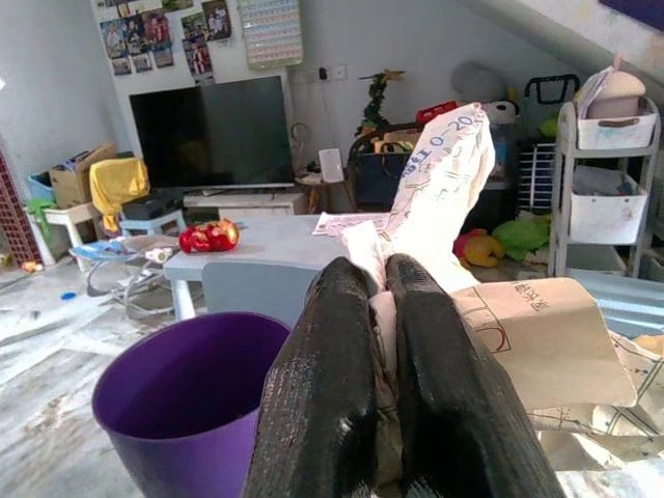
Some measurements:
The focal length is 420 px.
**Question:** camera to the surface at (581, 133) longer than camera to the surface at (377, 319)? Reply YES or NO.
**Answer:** YES

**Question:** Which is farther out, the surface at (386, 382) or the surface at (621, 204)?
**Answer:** surface at (621, 204)

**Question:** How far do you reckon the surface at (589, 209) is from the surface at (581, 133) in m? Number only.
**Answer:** 0.23

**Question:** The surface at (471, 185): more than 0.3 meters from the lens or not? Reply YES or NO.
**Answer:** NO

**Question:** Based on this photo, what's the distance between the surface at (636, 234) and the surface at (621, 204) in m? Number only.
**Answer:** 0.11

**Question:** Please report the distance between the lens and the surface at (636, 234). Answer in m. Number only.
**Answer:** 1.25

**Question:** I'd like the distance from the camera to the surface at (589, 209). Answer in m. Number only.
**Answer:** 1.27

